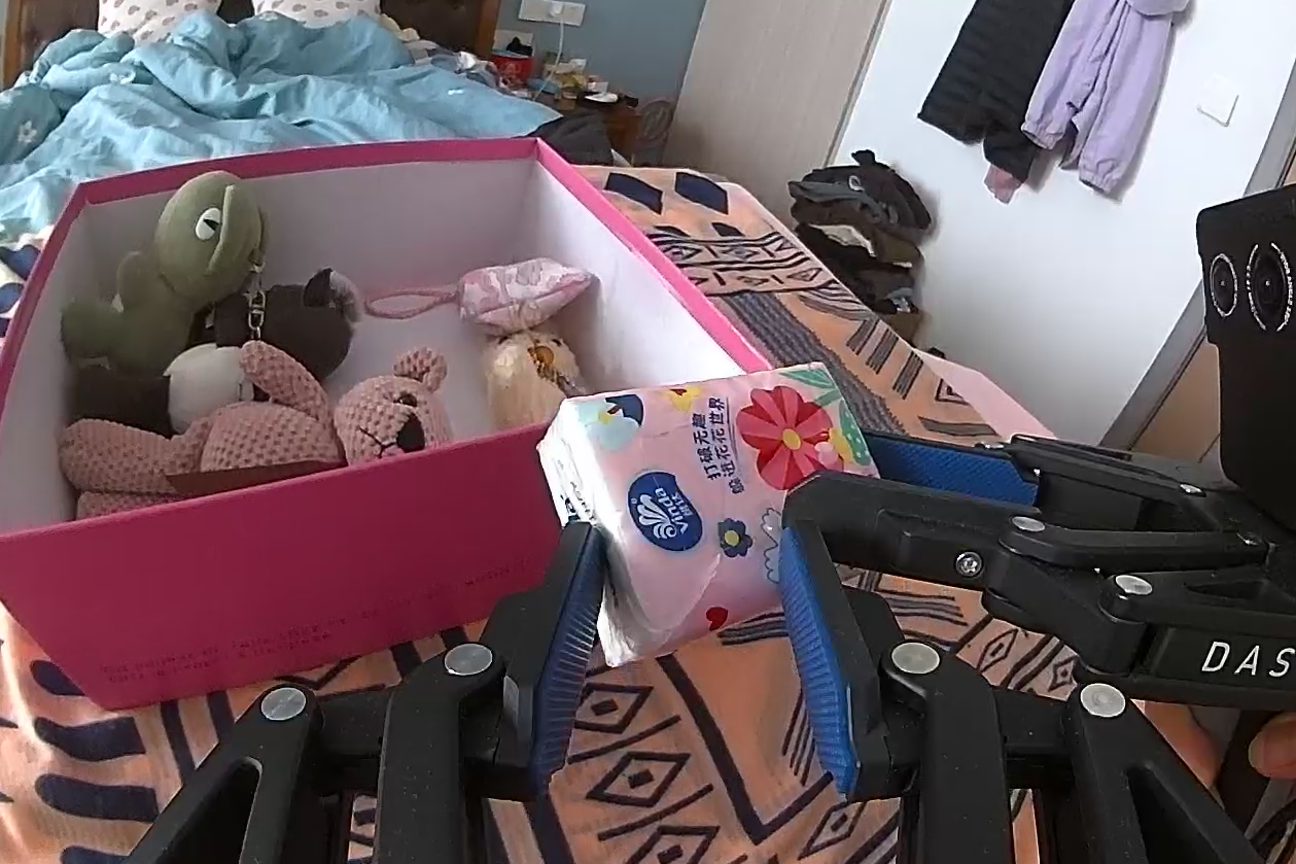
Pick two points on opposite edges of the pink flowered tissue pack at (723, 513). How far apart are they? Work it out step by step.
Real span ≈ 5.2 cm
Edges: (680, 384), (758, 615)
Span in the image = √((758 − 680)² + (615 − 384)²) = 244 px
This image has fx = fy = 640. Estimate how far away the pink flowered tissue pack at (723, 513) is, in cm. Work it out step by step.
Depth = focal length × real span ÷ span in the image = 640 × 5.2 ÷ 244 = 13.6 cm
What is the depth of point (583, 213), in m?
0.34
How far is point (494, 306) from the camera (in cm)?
31.7
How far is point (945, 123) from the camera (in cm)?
152.2
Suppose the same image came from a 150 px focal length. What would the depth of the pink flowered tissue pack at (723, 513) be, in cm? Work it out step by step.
Depth = focal length × real span ÷ span in the image = 150 × 5.2 ÷ 244 = 3.2 cm
